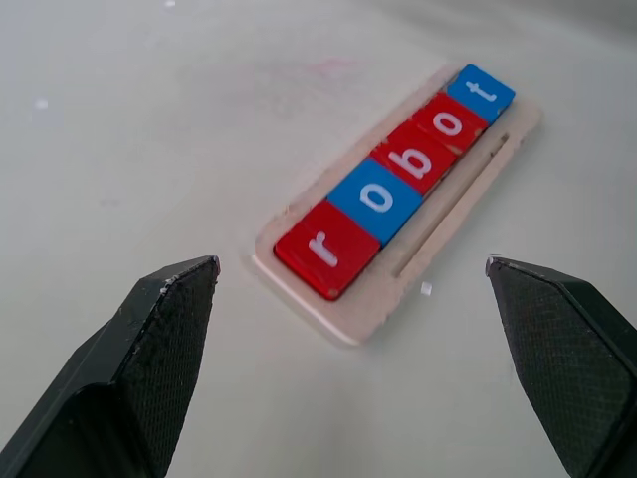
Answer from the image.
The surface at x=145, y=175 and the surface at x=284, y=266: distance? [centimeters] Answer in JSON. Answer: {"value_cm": 6.9}
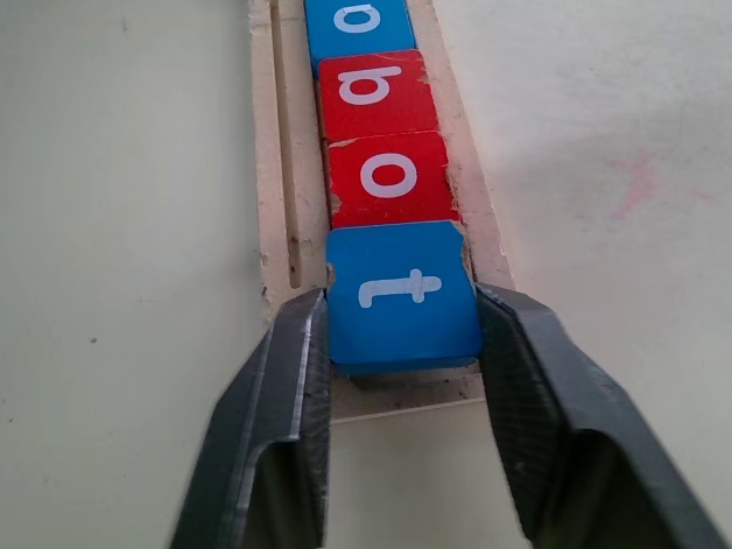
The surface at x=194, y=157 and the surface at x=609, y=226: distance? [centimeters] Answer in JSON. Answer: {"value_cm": 11.6}
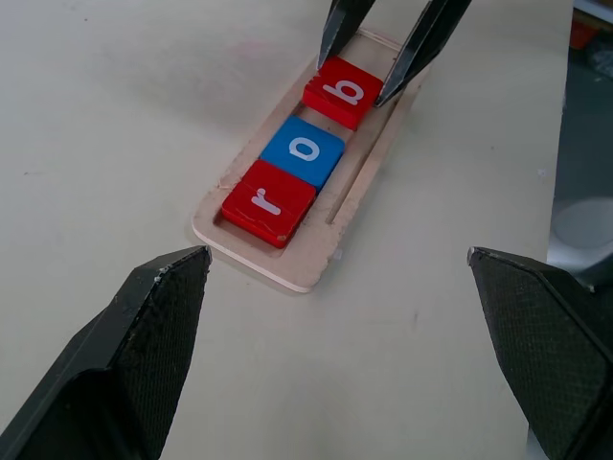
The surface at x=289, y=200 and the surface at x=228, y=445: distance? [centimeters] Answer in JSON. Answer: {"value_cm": 9.2}
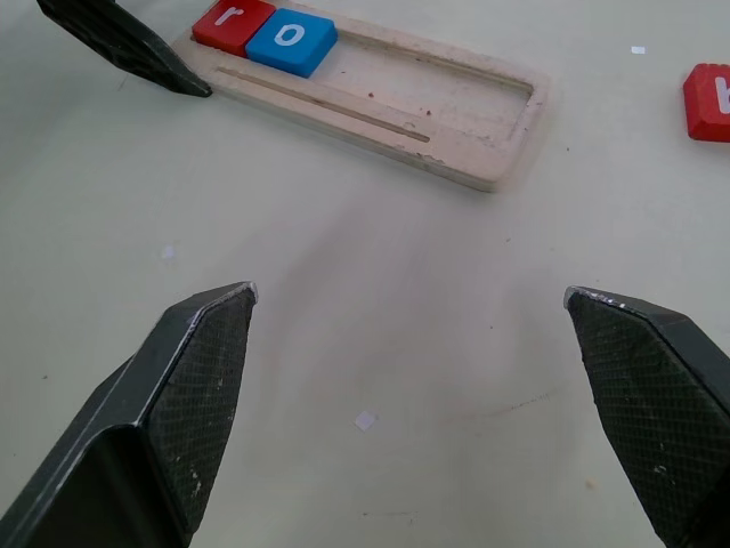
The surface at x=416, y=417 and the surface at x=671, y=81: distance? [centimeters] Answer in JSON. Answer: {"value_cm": 15.8}
